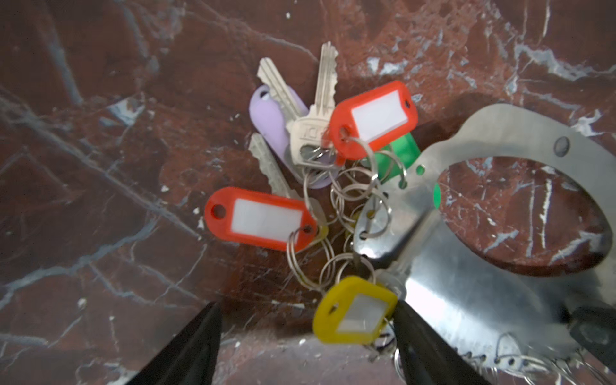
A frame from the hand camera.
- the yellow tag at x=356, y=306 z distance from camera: 0.075m.
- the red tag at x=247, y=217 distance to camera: 0.094m.
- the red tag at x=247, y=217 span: 0.050m.
